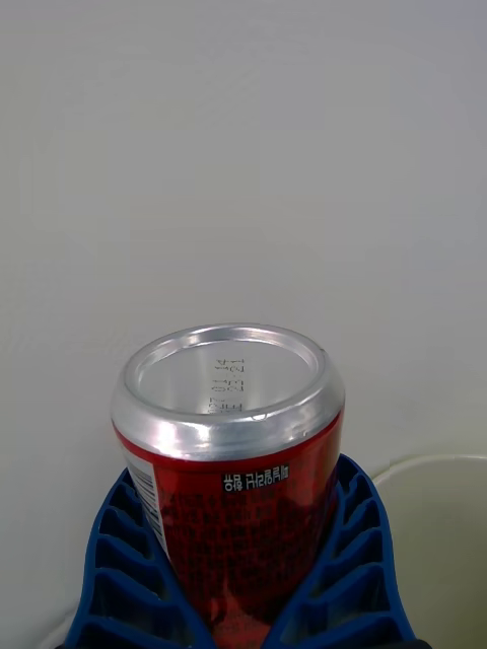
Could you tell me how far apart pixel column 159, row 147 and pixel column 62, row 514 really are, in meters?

About 0.187 meters.

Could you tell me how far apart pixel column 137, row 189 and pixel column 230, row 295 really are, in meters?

About 0.069 meters.

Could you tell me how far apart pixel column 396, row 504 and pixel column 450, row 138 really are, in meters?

About 0.267 meters.

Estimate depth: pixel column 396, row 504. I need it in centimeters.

About 31.5 centimeters.

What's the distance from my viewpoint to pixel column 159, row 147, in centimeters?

About 17.3 centimeters.

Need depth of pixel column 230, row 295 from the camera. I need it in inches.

About 8.2 inches.

